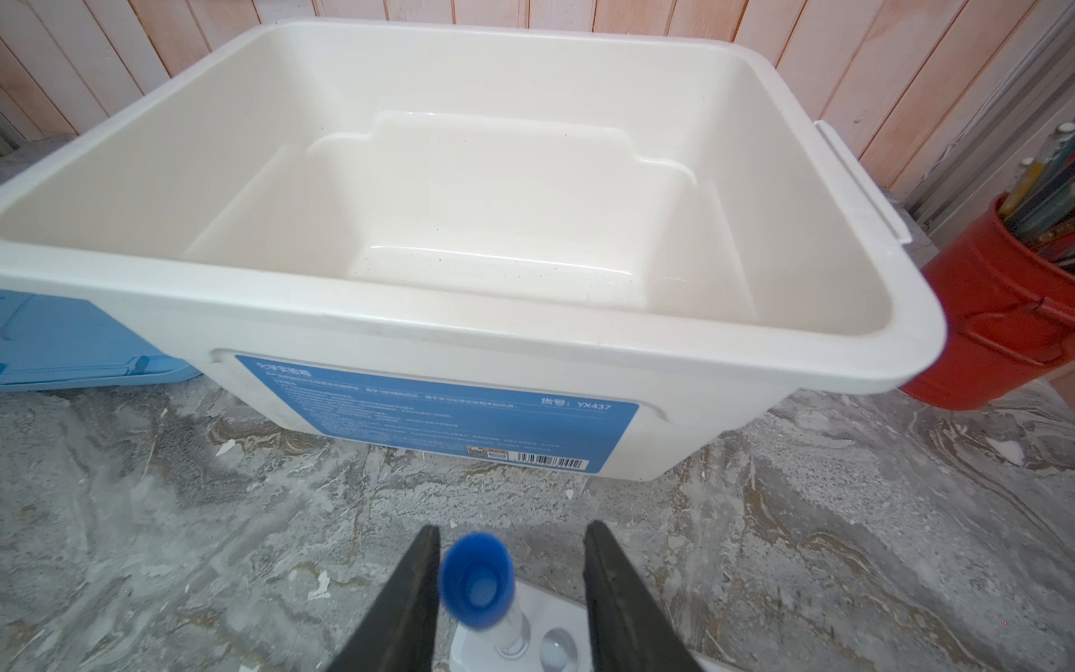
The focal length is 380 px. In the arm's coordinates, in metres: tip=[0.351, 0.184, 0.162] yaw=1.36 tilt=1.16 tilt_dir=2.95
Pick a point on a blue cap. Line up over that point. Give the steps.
Blue cap: at (476, 565)
Spot straight below the gripper: (507, 543)
Offset right in the image ≈ -0.006 m
Offset up in the image ≈ -0.007 m
Image right, in the arm's axes = (cos(yaw), sin(yaw)) = (cos(1.36), sin(1.36)) = (0.209, 0.978)
Image up, in the arm's axes = (-sin(yaw), cos(yaw)) = (-0.978, 0.209)
Move = offset right × image right + offset up × image up = -0.006 × (0.209, 0.978) + (-0.007) × (-0.978, 0.209) = (0.006, -0.007) m
Goal = tip + move = (0.351, 0.184) + (0.006, -0.007) = (0.357, 0.177) m
Distance to move = √(0.006² + (-0.007)²) = 0.009 m
Already lined up (within 0.02 m)? 0.009 < 0.02, so yes
